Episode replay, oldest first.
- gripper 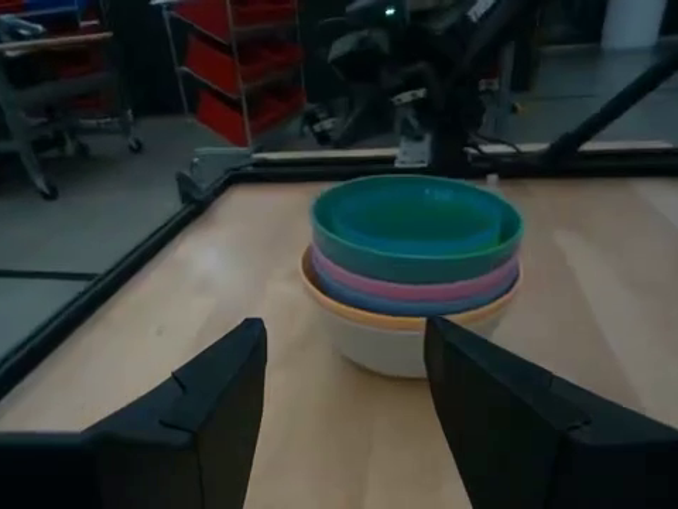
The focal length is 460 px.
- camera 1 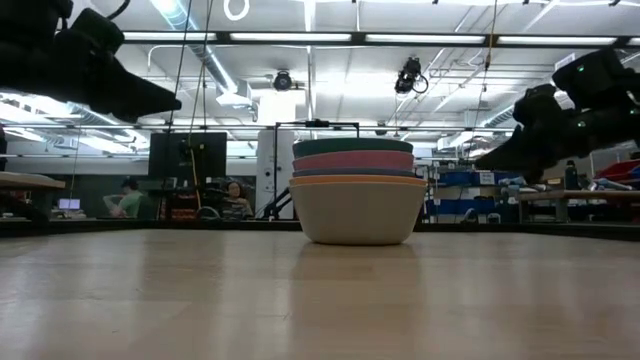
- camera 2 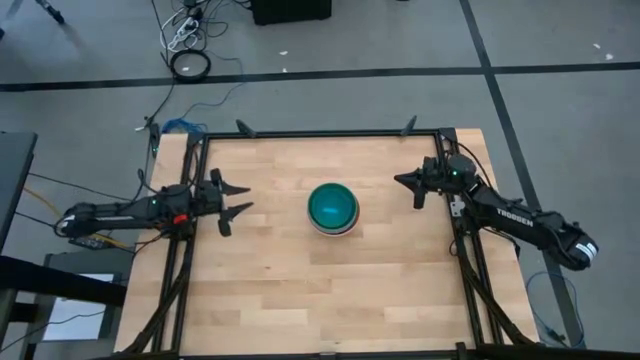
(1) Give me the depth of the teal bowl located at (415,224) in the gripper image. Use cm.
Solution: 39.6
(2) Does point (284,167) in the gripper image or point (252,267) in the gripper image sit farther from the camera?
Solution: point (284,167) in the gripper image
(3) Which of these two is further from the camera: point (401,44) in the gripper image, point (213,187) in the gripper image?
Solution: point (213,187) in the gripper image
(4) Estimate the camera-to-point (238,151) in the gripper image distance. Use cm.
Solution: 321.7
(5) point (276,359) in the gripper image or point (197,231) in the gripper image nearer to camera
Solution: point (276,359) in the gripper image
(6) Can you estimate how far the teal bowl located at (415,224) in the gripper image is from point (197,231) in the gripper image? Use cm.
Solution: 35.2
